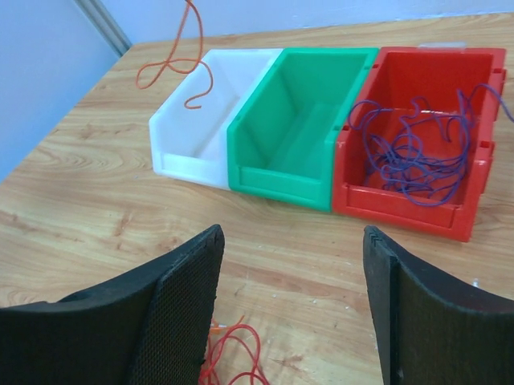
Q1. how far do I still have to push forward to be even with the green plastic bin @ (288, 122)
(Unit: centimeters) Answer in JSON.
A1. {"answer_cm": 27}

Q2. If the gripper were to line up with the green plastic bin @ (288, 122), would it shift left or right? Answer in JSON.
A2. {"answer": "left"}

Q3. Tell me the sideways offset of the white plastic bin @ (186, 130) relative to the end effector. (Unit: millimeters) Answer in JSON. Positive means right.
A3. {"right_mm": -153}

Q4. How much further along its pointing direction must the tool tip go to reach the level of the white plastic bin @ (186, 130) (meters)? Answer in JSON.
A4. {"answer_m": 0.27}

